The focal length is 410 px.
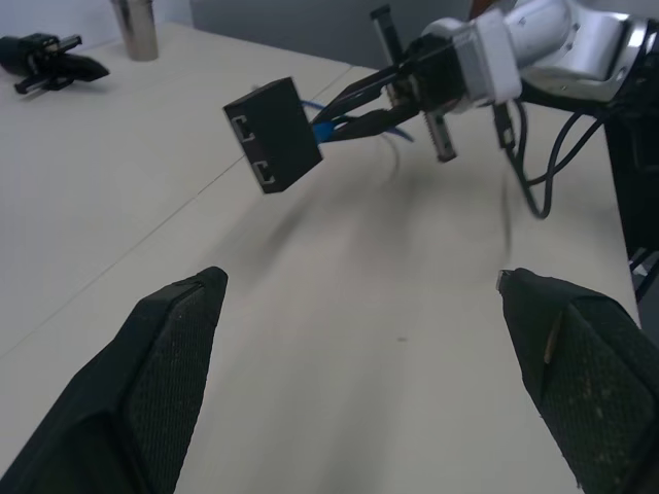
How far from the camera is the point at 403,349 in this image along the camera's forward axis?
0.917 feet

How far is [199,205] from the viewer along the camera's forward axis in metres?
0.38

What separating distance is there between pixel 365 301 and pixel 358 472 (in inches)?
4.91

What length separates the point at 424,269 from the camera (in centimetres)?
34.2

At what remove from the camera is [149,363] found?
0.06 metres

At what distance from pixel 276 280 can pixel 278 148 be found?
0.340 ft

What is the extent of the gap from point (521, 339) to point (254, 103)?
0.22 meters

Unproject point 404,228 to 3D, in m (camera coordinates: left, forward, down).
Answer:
(-0.066, 0.378, -0.017)

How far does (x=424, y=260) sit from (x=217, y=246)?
0.18 m

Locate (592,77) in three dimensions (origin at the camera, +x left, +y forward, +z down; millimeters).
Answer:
(-197, 307, -130)

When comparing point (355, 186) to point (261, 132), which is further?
point (355, 186)

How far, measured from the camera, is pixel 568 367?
0.235 ft

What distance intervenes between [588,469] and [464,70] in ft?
0.87

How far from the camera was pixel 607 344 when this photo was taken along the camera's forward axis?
0.06 m

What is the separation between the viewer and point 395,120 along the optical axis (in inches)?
12.18

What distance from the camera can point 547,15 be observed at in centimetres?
28.7

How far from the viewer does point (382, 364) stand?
269 millimetres

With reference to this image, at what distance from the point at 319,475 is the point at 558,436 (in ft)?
0.55

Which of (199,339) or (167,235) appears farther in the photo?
(167,235)

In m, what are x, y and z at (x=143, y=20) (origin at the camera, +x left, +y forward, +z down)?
(0.281, 0.595, -0.338)

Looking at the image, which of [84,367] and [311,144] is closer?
[84,367]

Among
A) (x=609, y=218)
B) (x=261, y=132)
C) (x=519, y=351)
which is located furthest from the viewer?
(x=609, y=218)

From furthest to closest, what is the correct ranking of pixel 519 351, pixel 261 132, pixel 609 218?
pixel 609 218
pixel 261 132
pixel 519 351
